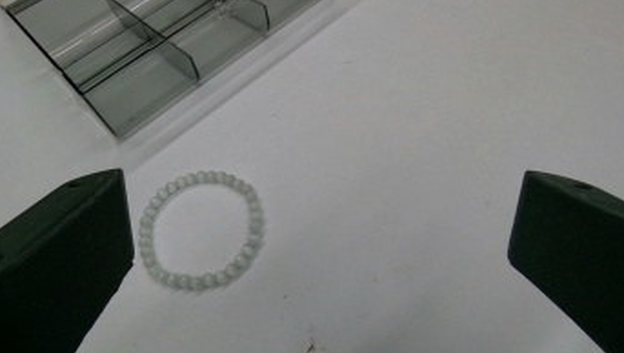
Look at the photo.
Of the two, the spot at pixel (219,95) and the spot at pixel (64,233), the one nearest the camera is the spot at pixel (64,233).
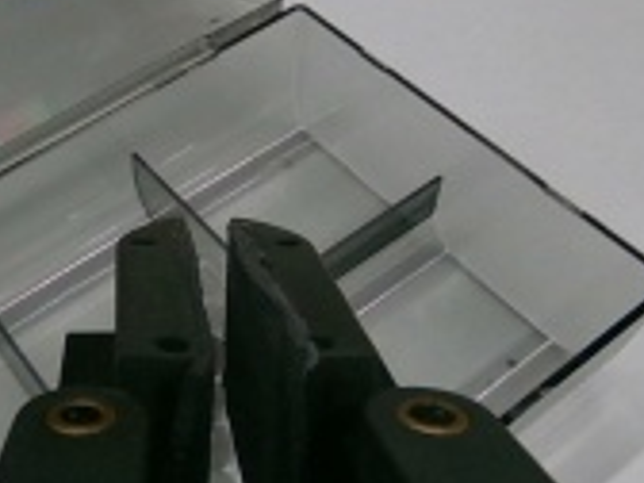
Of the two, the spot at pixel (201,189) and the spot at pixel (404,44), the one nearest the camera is the spot at pixel (201,189).
